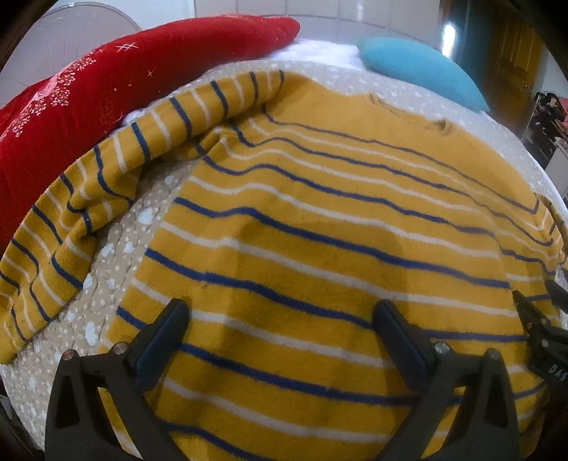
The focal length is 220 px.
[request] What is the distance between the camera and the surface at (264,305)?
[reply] 95 mm.
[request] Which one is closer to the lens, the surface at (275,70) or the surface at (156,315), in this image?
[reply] The surface at (156,315).
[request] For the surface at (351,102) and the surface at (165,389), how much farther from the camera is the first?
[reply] 155 mm.
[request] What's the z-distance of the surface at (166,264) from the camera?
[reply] 109 mm.
